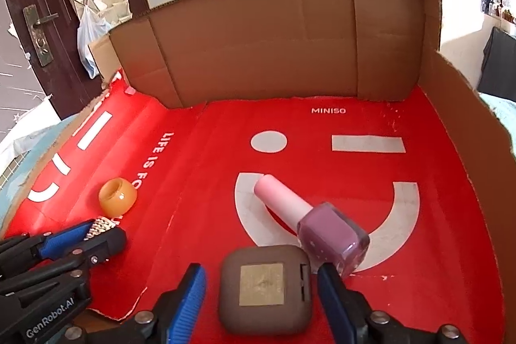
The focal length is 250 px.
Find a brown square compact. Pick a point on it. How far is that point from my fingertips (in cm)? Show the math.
Where the fingertips would meet: at (262, 274), depth ≈ 12.9 cm
Brown square compact: at (265, 296), depth ≈ 11.9 cm
Ahead = object depth − fingertip depth = 11.9 − 12.9 = -1.0 cm
Right of the fingertips ≈ 0.1 cm
Down from the fingertips ≈ 0.8 cm
Total distance = √(ahead² + right² + down²) = √((-1.0)² + 0.1² + 0.8²) = 1.3 cm
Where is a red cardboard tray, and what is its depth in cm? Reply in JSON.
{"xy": [446, 289], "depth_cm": 11.1}
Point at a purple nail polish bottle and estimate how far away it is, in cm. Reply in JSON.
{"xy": [325, 228], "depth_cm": 12.0}
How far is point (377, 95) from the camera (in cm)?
23.1
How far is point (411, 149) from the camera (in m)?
0.187
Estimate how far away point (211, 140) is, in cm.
23.8
